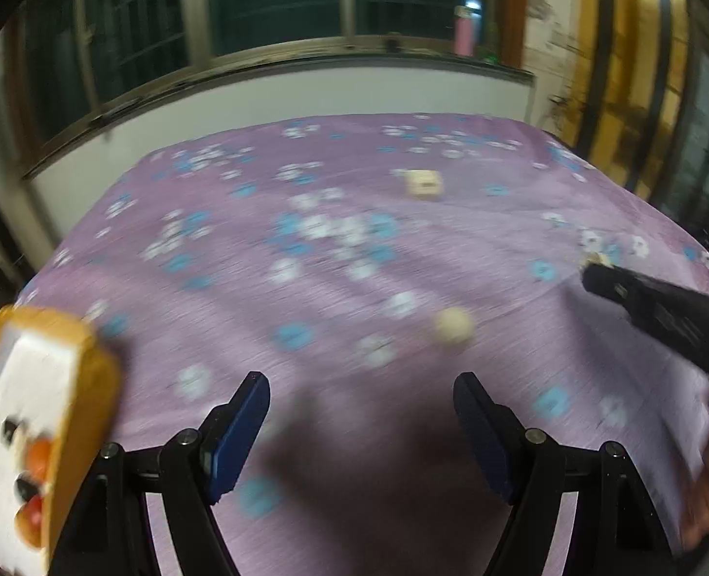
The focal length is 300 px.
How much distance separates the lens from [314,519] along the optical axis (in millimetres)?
103

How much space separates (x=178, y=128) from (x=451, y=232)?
4.028 ft

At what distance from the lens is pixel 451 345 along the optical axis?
16.2 centimetres

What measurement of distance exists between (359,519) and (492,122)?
561 millimetres

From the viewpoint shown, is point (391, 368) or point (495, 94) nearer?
point (391, 368)

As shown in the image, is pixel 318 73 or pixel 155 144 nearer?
pixel 318 73

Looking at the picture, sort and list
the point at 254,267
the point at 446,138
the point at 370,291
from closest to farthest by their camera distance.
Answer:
the point at 370,291 → the point at 254,267 → the point at 446,138

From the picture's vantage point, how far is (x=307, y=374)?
154 millimetres

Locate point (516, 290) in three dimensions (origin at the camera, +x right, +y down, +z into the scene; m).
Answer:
(0.113, 0.001, 0.188)

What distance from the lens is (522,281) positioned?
193 mm

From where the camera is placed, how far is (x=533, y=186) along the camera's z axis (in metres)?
0.282

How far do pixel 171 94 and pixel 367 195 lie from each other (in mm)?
1143

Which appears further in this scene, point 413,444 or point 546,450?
point 413,444

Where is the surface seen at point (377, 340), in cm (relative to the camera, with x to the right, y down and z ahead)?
(1.3, 2.9, 16.7)

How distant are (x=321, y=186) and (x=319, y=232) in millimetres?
85

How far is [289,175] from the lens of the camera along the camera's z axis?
32.4 cm

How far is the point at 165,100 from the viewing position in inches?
33.08

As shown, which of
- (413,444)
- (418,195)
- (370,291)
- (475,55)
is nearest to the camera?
(413,444)

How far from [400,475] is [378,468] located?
0.010 meters

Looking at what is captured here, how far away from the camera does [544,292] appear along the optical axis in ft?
0.611

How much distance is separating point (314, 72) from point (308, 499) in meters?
1.165

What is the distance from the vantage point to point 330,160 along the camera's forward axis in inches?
13.52

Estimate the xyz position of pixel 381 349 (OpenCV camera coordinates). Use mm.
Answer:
(15, 34, 163)
